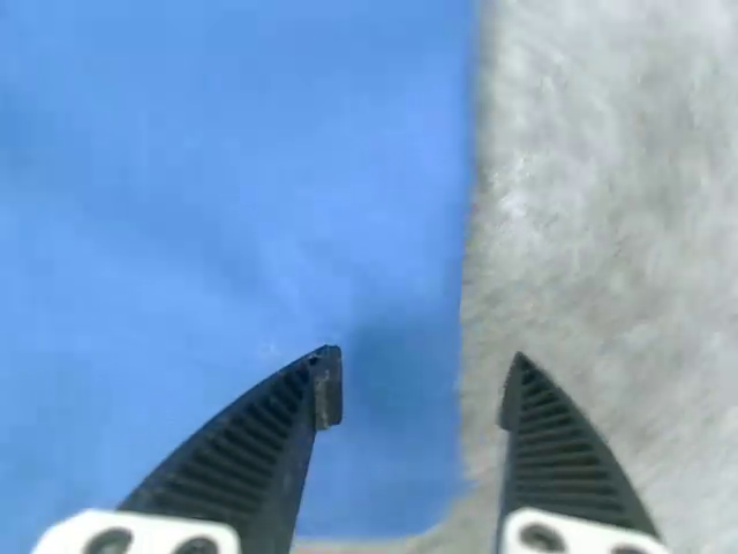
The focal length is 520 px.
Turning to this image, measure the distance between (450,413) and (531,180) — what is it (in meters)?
0.083

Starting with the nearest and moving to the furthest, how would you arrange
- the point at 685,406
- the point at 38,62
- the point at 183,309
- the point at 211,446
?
1. the point at 211,446
2. the point at 38,62
3. the point at 183,309
4. the point at 685,406

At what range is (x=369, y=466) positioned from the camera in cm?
18.3

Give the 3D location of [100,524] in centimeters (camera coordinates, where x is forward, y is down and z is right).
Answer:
(7.1, 3.4, -3.8)

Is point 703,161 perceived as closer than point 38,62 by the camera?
No

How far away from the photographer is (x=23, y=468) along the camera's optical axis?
0.546 feet

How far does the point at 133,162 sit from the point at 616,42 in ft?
0.447

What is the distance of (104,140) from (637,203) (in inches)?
6.11

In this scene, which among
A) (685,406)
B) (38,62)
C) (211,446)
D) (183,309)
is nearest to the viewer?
(211,446)

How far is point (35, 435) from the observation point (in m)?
0.163

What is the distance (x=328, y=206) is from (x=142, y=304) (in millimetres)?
62

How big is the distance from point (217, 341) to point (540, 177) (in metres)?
0.110

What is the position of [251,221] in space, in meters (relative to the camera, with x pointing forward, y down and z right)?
(0.149, -0.016, -0.037)

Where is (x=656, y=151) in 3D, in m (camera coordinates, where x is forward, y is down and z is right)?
(0.158, -0.038, 0.084)

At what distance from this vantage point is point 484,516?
7.78 inches

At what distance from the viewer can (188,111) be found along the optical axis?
13.6 cm

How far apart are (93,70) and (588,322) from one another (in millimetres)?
163

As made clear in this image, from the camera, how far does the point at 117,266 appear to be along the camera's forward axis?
0.148 meters

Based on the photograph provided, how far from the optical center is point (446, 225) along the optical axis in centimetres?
15.7

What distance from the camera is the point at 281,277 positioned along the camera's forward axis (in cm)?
15.6

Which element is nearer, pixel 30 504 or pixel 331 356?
pixel 331 356

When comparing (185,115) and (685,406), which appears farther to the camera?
(685,406)

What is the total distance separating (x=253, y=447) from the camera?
95 mm
